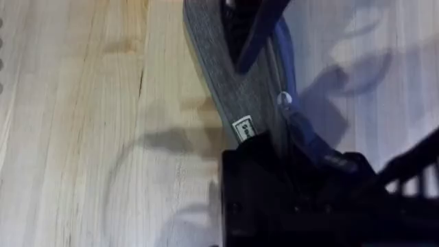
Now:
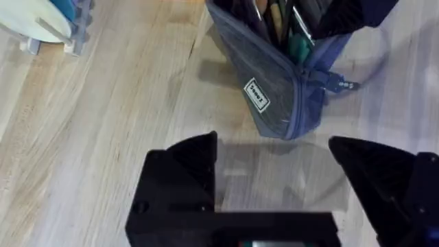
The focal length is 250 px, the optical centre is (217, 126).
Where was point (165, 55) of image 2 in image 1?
[108, 97]
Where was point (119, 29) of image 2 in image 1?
[41, 71]
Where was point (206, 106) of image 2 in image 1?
[172, 153]
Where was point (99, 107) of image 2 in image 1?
[32, 179]
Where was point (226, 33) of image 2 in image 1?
moved
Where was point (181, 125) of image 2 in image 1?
[144, 185]
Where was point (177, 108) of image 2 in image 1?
[135, 163]
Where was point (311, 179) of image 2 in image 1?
hidden
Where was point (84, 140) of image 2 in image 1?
[20, 228]
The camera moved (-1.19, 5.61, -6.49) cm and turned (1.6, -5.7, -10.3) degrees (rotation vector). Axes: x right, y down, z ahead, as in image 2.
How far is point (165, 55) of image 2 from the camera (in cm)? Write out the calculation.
Same point in image 1: (108, 97)
Lens distortion: small
Without the rotation = (108, 97) rotated by (-1.6, 5.7, 10.3) degrees = (143, 89)
Shift in y = 89 − 55 = 34 px
Pixels from centre = 89 − 126 = -37 px
Depth = (focal length × move down − pixels from centre × move ahead) ÷ shift = (250 × 5.61 − (-37) × (-6.49)) ÷ 34 = (1402.5 − 240.13) ÷ 34 = 1162.37 ÷ 34 = 34.2 cm
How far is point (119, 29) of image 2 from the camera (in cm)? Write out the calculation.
Same point in image 1: (41, 71)
Lens distortion: small
Without the rotation = (41, 71) rotated by (-1.6, 5.7, 10.3) degrees = (88, 55)
Shift in x = 88 − 119 = -31 px
Pixels from centre = 88 − 217 = -129 px
Depth = (focal length × move right − pixels from centre × move ahead) ÷ shift = (250 × (-1.19) − (-129) × (-6.49)) ÷ (-31) = (-297.5 − 837.21) ÷ (-31) = -1134.71 ÷ (-31) = 36.6 cm
